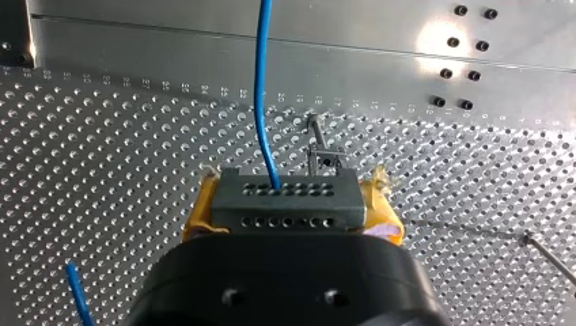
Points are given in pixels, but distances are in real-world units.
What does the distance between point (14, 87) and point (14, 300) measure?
0.992ft

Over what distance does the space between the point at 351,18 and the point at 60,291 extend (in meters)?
0.510

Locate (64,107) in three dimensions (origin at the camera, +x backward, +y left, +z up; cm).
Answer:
(-45.8, 25.1, 7.4)

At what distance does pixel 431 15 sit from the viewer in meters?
0.421

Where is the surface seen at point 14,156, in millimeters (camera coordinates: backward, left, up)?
(-481, 322, 20)

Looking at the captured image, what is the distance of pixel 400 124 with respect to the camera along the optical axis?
0.467 meters

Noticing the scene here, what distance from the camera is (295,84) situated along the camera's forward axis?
450 mm

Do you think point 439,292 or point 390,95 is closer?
point 390,95

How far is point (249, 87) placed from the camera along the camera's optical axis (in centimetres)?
45.1

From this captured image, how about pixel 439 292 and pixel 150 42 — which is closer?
pixel 150 42

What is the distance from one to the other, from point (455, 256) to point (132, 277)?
427mm

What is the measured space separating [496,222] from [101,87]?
495 millimetres

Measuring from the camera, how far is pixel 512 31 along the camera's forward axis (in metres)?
0.427

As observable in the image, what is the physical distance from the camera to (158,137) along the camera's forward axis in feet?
1.554

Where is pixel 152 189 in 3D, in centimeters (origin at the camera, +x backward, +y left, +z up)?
(-49.8, 16.6, -1.8)

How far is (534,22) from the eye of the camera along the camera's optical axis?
1.388 feet

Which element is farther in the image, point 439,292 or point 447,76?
point 439,292

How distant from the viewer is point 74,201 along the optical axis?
0.504 m

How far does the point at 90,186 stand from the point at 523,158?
51.8cm

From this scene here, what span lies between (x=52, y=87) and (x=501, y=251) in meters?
0.575

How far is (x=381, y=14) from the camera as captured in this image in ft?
1.382
